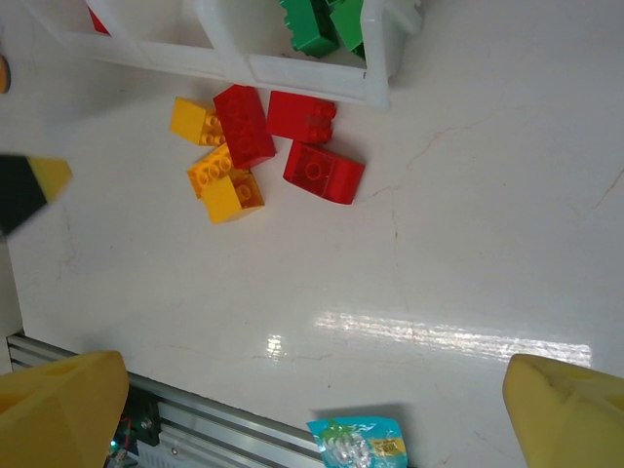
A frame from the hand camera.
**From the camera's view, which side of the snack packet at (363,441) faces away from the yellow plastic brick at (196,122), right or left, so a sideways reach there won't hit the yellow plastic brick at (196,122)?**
Right.

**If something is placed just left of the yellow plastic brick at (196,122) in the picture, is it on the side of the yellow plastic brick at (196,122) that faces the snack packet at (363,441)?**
No.

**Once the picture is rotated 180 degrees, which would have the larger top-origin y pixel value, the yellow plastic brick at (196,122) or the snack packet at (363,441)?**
The yellow plastic brick.

